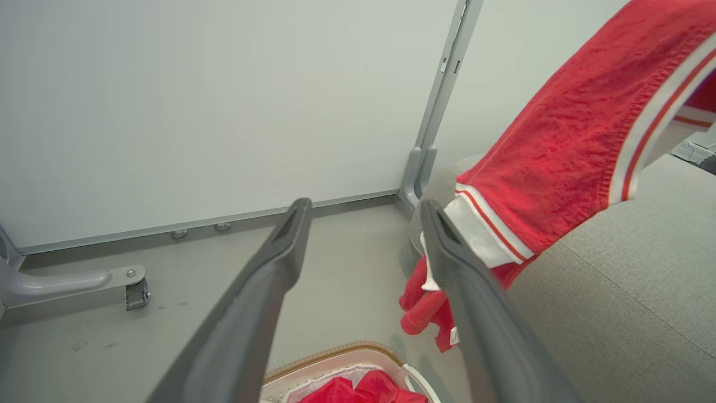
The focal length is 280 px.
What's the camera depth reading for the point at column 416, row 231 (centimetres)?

Approximately 64 cm.

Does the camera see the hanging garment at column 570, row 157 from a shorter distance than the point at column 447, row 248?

No.

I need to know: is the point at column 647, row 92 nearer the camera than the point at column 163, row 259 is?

Yes.

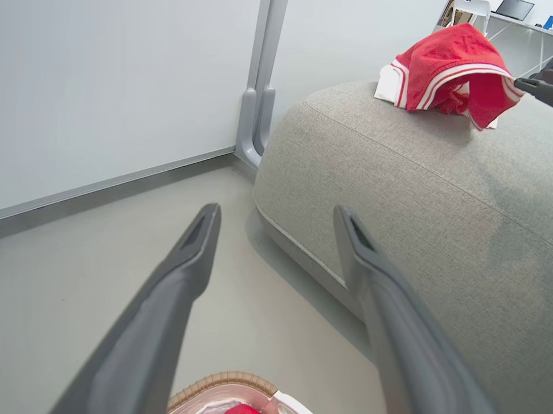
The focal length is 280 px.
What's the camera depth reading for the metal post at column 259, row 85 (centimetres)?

Approximately 68 cm.

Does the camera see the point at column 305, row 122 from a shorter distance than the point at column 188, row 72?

Yes.

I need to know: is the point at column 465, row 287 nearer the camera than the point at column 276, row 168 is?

Yes.

